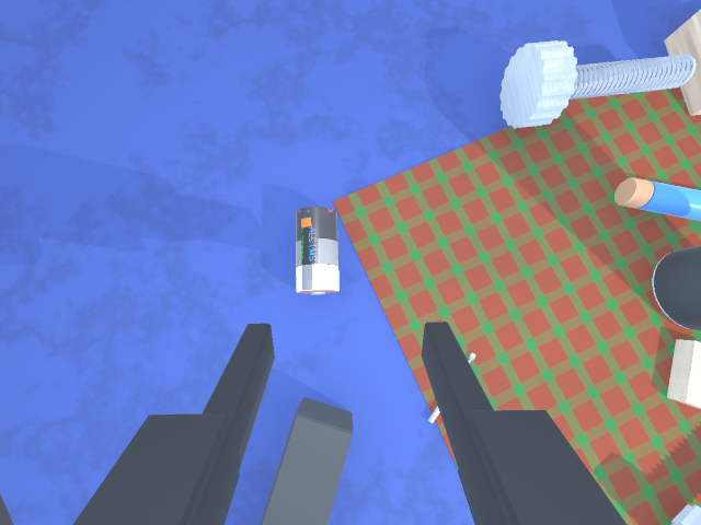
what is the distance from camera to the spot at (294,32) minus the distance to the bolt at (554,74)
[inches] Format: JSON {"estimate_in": 2.2}
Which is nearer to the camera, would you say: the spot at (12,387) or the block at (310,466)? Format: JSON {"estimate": "block at (310,466)"}
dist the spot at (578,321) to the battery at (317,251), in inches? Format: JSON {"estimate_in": 6.8}
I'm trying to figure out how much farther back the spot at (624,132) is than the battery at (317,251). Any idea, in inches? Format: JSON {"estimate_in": 1.8}
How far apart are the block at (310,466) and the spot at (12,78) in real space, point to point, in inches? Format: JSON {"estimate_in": 13.0}
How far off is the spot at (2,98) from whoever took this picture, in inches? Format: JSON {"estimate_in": 8.6}
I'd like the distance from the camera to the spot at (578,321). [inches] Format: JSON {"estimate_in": 7.9}
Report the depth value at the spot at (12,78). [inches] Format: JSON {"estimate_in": 8.7}
